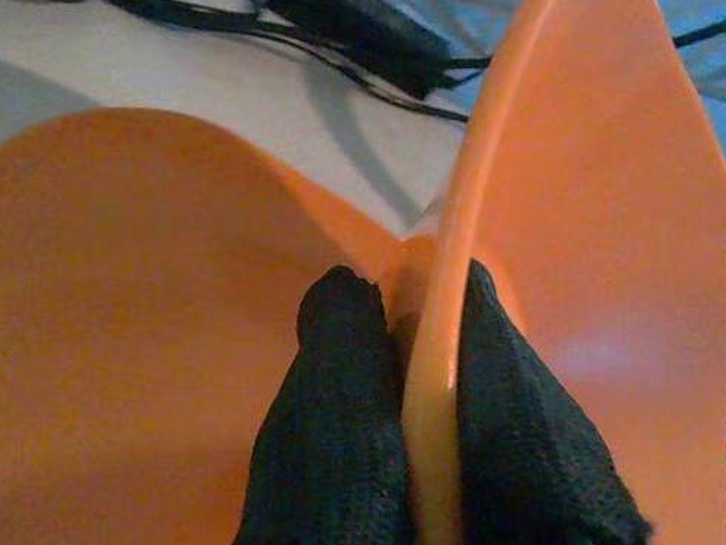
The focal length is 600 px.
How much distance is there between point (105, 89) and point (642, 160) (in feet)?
0.701

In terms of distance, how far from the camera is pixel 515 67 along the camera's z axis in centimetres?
7.4

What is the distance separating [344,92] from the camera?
1.217 ft

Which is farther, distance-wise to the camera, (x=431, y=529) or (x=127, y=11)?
(x=127, y=11)

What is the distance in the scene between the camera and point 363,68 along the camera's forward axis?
402 mm

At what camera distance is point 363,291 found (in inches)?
3.22

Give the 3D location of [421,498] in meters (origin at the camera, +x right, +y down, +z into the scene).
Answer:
(0.006, 0.023, 0.062)

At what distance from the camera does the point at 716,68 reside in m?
0.407

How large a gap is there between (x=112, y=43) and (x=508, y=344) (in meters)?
0.274

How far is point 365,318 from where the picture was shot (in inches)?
2.96

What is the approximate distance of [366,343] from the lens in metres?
0.070

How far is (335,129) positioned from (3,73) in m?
0.167

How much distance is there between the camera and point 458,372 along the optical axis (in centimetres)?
6.7

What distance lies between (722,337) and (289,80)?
255mm

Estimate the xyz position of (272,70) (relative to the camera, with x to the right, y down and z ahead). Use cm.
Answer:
(-5.2, -11.6, 33.8)

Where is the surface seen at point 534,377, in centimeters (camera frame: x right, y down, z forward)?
(1.8, 1.1, 6.4)

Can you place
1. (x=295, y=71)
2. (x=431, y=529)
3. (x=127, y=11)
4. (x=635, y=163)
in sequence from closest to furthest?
(x=431, y=529) → (x=635, y=163) → (x=127, y=11) → (x=295, y=71)

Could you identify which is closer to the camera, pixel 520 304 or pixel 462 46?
pixel 520 304

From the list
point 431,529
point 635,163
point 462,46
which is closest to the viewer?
point 431,529

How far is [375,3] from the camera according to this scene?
40.9 cm

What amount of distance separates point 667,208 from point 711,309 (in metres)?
0.039

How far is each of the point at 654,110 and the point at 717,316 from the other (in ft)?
0.259

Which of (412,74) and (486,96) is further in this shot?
(412,74)
